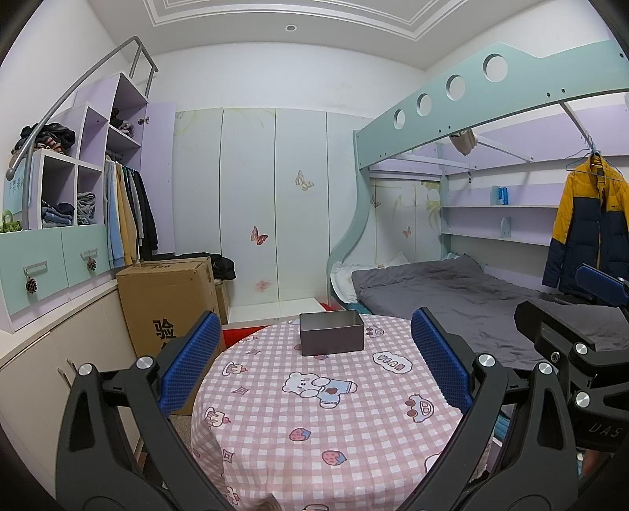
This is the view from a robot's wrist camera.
what's the real distance the spot at pixel (282, 228) to the bed at (452, 287)
Measure in m. Tell me briefly.
Answer:
Just about 1.22m.
For this photo, is the spot at pixel (456, 239) or the bed at (452, 287) closer to the camera? Tell me briefly.
Answer:
The bed at (452, 287).
From this vantage point, how far off is the spot at pixel (405, 216)? Measure in m. Tell me briefly.
Answer:
It's roughly 1.96m from the lens.
Check whether the distance from the camera to the spot at pixel (449, 276) is below 3m.
Answer:
Yes.
Along the viewing direction, how far away is the spot at pixel (427, 274)? Measure in m. Tell me briefly.
Answer:
Roughly 1.59m.
Which is closer: the spot at pixel (444, 251), the spot at pixel (295, 86)? Tell me briefly.
Answer:
Closer: the spot at pixel (295, 86)
What's the depth of the spot at pixel (282, 228) in this frame? Measure in m. Tell me briefly.
Answer:
Maybe 1.71m.
How much distance lies between the spot at pixel (295, 86) and the spot at pixel (427, 274), point to point? Measure in m. Tell me briefly.
Answer:
I get 1.74m.
